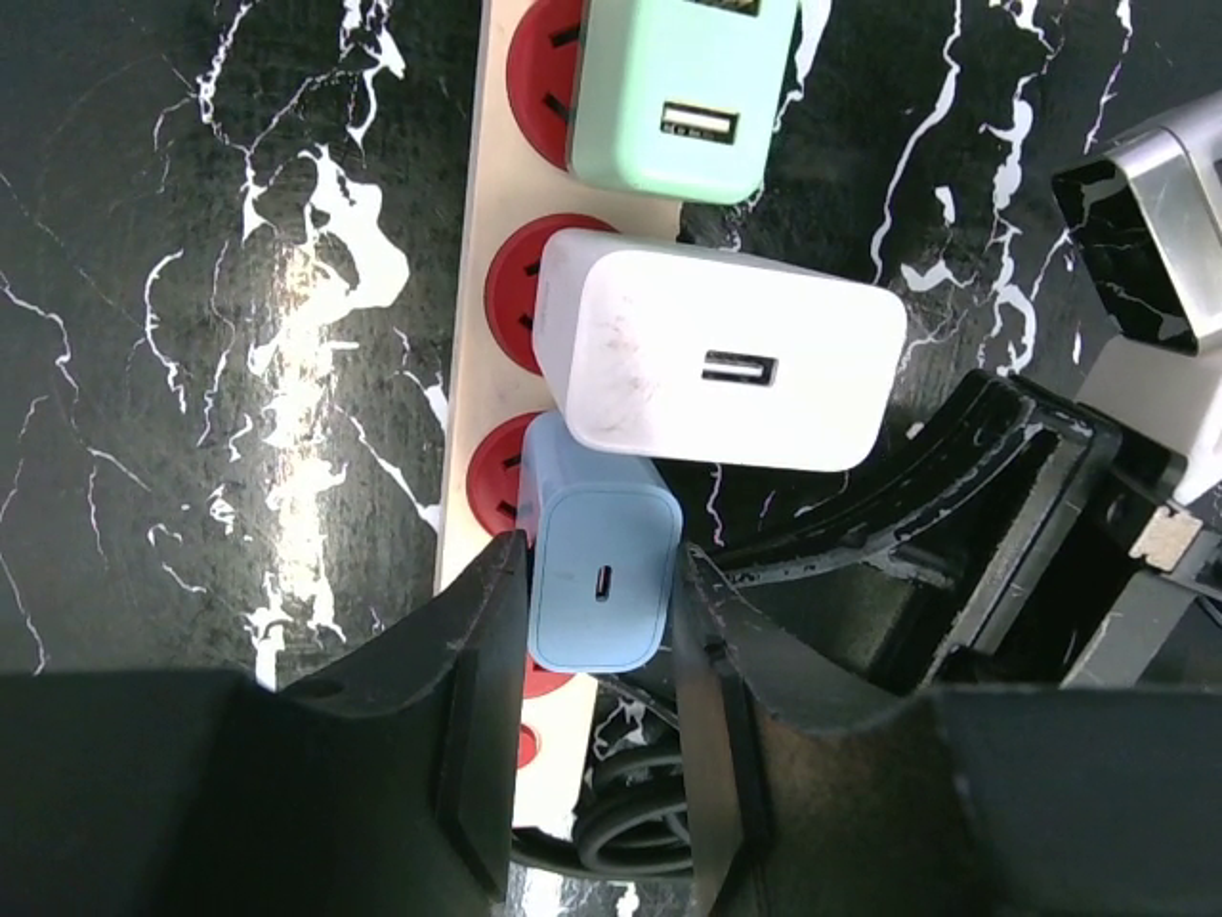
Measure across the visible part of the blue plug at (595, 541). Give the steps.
Real size ≈ 2.7 cm
Endpoints: (531, 541), (678, 541)
Apparent size = 678 − 531 = 147 px
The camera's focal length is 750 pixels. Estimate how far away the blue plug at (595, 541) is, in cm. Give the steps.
Depth = focal length × real size ÷ apparent size = 750 × 2.7 ÷ 147 = 13.8 cm
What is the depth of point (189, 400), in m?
0.190
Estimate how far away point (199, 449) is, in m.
0.195
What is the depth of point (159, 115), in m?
0.169
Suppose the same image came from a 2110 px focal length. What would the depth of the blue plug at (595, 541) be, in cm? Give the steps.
Depth = focal length × real size ÷ apparent size = 2110 × 2.7 ÷ 147 = 38.8 cm
